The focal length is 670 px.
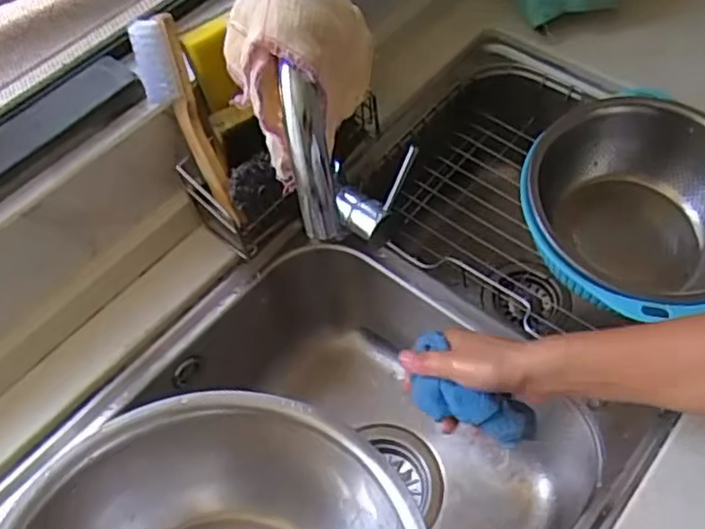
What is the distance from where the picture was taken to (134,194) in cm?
64.1

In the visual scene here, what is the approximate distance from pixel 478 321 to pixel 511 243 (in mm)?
153

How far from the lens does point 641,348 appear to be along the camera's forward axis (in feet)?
1.547

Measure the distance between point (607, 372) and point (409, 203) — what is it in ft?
1.249

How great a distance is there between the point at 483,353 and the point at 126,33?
1.348ft

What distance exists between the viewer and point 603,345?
0.485 metres

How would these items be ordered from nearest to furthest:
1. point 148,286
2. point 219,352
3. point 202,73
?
1. point 202,73
2. point 148,286
3. point 219,352

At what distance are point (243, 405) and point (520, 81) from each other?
0.551 metres

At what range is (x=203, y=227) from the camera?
2.329 feet

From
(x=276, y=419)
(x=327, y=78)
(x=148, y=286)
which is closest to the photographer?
(x=327, y=78)

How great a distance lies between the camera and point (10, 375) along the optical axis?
0.636 metres

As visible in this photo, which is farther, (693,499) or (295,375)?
(295,375)

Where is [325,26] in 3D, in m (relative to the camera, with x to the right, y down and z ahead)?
(-0.016, -0.145, 0.405)

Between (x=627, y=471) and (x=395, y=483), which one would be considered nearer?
(x=395, y=483)

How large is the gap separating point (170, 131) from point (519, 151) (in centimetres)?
43.9

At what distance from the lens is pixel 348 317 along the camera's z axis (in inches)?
31.92

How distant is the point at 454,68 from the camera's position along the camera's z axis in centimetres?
86.7

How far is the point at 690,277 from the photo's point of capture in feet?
2.233

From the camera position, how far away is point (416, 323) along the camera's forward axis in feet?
2.425

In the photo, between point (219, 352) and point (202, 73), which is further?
point (219, 352)

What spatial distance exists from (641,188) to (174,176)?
1.643 feet

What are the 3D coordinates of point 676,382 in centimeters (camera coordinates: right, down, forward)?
(22.9, 8.3, 46.2)

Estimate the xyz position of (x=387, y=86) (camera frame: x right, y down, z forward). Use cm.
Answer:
(5.1, -25.0, 93.2)
